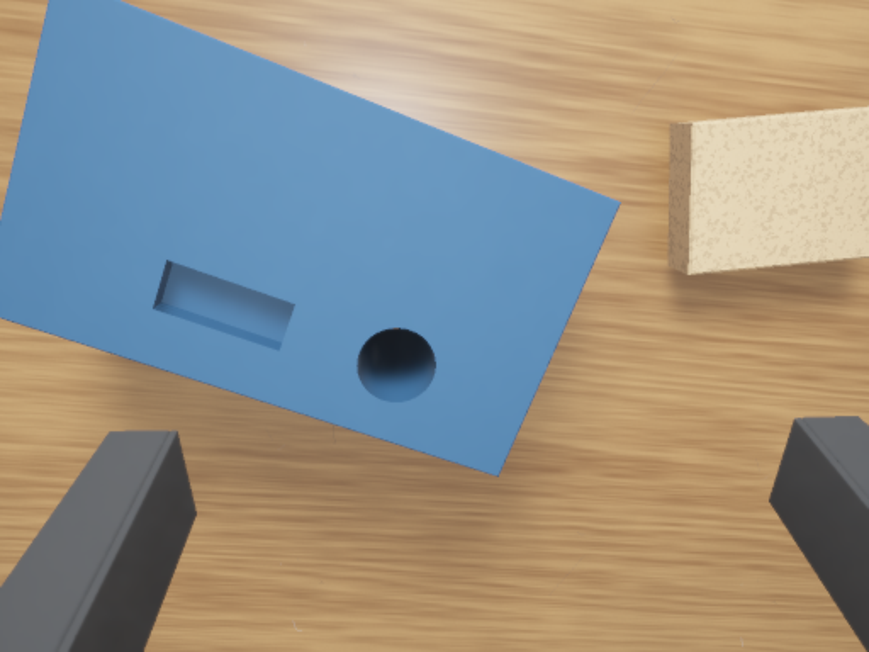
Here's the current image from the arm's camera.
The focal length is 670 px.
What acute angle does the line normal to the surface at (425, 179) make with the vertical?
about 0 deg
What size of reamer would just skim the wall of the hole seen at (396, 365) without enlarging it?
about 2 cm
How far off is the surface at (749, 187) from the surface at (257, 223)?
about 14 cm
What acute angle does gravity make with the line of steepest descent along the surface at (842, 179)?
about 90 deg
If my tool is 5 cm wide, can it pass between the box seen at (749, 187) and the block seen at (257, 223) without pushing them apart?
no
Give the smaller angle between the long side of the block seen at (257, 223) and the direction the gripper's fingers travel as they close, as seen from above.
about 22 deg
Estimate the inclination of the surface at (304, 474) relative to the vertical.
about 90 deg
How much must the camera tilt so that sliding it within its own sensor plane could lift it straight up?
about 73 deg
